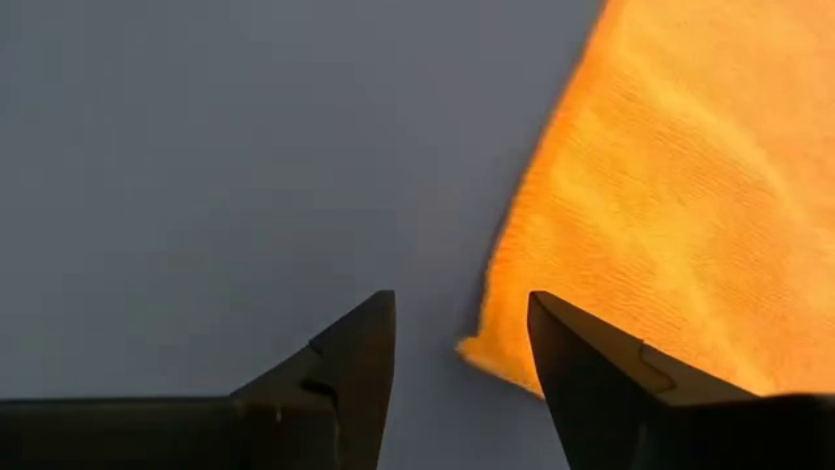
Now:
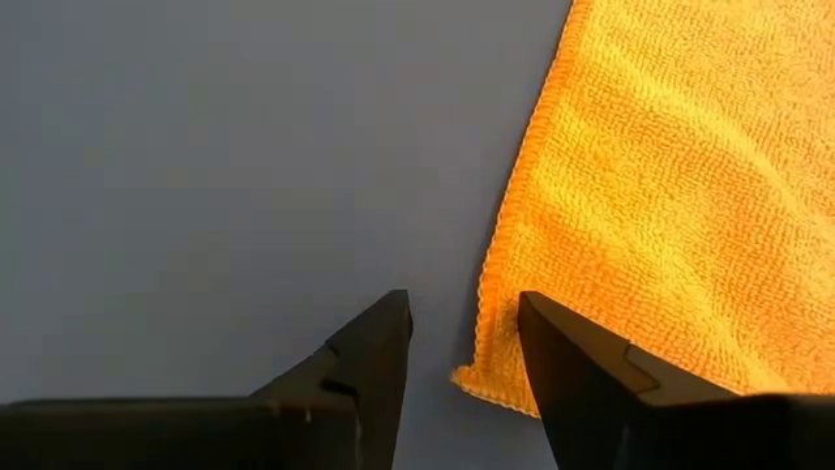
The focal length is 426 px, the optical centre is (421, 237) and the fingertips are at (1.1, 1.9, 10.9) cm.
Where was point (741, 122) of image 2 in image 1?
[757, 134]
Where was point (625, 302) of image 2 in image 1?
[625, 294]
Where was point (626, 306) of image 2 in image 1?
[625, 298]
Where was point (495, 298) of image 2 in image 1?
[503, 281]
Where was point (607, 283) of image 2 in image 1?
[609, 276]
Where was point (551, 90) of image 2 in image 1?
[573, 92]
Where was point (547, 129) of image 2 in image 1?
[566, 129]
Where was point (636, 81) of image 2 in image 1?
[656, 89]
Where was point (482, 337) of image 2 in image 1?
[487, 313]
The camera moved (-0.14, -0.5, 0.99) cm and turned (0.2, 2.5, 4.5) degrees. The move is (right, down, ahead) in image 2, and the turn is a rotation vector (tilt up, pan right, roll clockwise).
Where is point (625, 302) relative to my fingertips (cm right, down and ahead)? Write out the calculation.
Same point in image 1: (625, 294)
Lens distortion: small
With the camera's turn undone = (625, 294) rotated by (-0.2, -2.5, -4.5) degrees = (606, 279)
Shift in y = 279 - 302 = -23 px
Pixels from centre = 279 - 237 = 42 px
Depth = (focal length · move down - pixels from centre · move ahead) / shift = (426 · (-0.5) - 42 · 0.99) / (-23) = (-213 - 41.58) / (-23) = -254.58 / (-23) = 11.1 cm
Right of the camera = (x - centre x) · depth / focal length = (625 - 421) · 11.1 / 426 = 5.3 cm
Down from the camera = (y - centre y) · depth / focal length = (302 - 237) · 11.1 / 426 = 1.7 cm
Offset = (right, down, depth) - fingertips = (5.3, 1.7, 11.1) - (1.1, 1.9, 10.9) = (4.2, -0.2, 0.2) cm
Between the fingers? maybe
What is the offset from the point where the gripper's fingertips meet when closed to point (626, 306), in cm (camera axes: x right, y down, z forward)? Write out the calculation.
Same point in image 1: (625, 298)
Lens distortion: small
With the camera's turn undone = (625, 298) rotated by (-0.2, -2.5, -4.5) degrees = (607, 283)
Shift in y = 283 - 306 = -23 px
Pixels from centre = 283 - 237 = 46 px
Depth = (focal length · move down - pixels from centre · move ahead) / shift = (426 · (-0.5) - 46 · 0.99) / (-23) = (-213 - 45.54) / (-23) = -258.54 / (-23) = 11.2 cm
Right of the camera = (x - centre x) · depth / focal length = (626 - 421) · 11.2 / 426 = 5.4 cm
Down from the camera = (y - centre y) · depth / focal length = (306 - 237) · 11.2 / 426 = 1.8 cm
Offset = (right, down, depth) - fingertips = (5.4, 1.8, 11.2) - (1.1, 1.9, 10.9) = (4.3, -0.1, 0.3) cm
Between the fingers? maybe
